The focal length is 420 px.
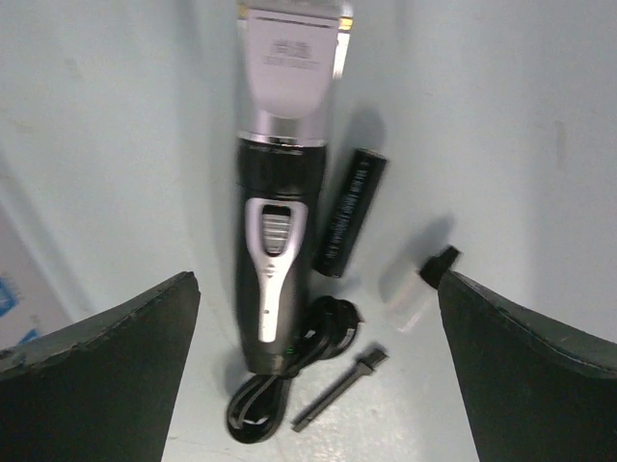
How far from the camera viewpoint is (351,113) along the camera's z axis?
0.662 ft

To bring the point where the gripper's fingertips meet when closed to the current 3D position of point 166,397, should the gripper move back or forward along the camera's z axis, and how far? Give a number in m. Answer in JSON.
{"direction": "back", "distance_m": 0.030}

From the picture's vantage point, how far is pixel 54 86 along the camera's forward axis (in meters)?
0.194

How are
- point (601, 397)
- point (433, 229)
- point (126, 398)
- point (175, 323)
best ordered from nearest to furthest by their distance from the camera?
point (601, 397)
point (126, 398)
point (175, 323)
point (433, 229)

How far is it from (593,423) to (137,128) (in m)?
0.204

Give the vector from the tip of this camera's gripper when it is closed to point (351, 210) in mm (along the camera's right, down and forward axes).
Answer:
(18, -28, 55)

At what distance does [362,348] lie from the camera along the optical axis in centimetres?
24.9

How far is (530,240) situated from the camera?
0.227 metres

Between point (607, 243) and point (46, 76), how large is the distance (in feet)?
0.995

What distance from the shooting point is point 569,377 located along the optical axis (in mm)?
71

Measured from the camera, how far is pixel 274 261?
185 mm

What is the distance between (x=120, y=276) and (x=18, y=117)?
3.57 inches

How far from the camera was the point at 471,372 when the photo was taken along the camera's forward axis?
116 mm

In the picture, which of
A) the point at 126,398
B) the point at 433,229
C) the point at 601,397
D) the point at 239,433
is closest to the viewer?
the point at 601,397

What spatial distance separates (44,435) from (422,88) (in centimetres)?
19.3

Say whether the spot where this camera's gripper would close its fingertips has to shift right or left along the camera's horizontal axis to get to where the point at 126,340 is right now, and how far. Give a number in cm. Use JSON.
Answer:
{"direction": "left", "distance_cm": 4.5}

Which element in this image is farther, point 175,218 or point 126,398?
point 175,218

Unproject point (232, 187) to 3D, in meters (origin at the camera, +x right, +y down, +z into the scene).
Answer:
(-0.038, -0.022, 0.213)

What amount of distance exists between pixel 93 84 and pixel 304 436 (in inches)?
9.40

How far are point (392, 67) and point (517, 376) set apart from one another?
0.152 meters

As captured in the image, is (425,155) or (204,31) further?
(425,155)

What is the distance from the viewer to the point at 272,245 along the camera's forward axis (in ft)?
0.596

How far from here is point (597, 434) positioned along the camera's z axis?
64 mm

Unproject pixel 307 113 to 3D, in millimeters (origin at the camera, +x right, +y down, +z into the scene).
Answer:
(0, -48, 170)

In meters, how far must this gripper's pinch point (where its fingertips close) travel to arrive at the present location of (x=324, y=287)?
0.085

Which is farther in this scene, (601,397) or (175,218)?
(175,218)

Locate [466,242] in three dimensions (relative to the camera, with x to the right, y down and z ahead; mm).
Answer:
(87, 6, 226)
